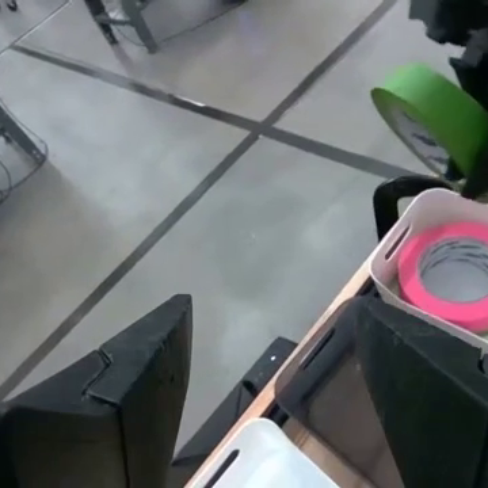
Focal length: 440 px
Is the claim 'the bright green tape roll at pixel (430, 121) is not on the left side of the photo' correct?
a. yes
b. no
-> a
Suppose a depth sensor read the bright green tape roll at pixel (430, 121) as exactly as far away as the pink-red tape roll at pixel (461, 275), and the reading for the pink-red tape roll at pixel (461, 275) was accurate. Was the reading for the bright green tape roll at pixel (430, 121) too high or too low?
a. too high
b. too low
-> a
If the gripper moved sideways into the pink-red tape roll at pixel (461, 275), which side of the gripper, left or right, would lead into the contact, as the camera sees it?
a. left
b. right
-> b
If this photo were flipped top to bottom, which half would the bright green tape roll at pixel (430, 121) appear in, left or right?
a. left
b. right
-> b
